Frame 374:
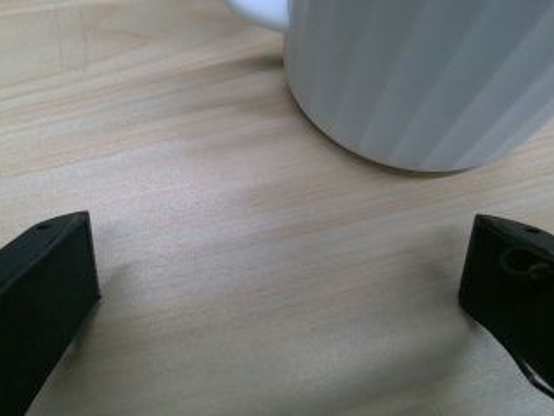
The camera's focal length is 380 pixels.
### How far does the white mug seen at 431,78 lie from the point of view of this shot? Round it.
8 centimetres

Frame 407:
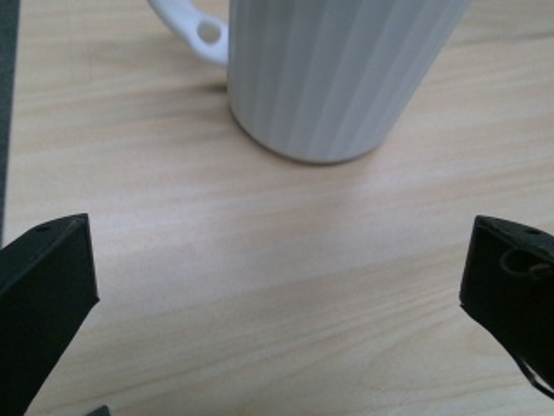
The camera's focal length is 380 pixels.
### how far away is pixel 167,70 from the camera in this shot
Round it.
20 centimetres

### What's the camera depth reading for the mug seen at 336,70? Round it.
13 centimetres

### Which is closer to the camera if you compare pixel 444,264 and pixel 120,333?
pixel 120,333

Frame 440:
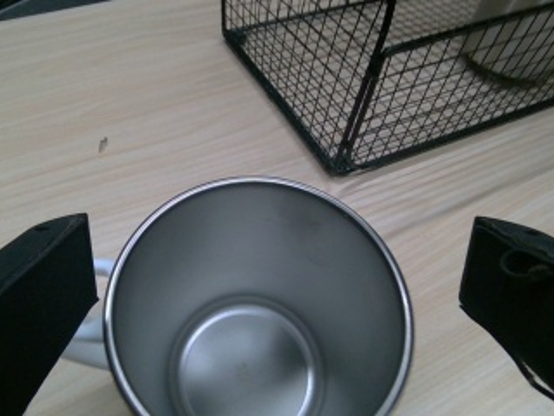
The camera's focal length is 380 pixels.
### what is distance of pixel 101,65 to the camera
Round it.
33 centimetres

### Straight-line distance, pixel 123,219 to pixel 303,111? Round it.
17 centimetres

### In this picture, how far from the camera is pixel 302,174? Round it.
27 centimetres

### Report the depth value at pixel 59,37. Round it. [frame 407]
20 centimetres

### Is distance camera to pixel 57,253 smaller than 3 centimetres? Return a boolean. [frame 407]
false

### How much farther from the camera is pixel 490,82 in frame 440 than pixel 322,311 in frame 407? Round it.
21 centimetres

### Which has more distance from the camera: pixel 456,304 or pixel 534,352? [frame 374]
pixel 456,304

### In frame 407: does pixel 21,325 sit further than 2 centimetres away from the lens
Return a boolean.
true

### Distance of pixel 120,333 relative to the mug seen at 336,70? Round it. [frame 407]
12 centimetres

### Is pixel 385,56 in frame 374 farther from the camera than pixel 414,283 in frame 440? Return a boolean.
false

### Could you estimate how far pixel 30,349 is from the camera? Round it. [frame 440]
6 centimetres

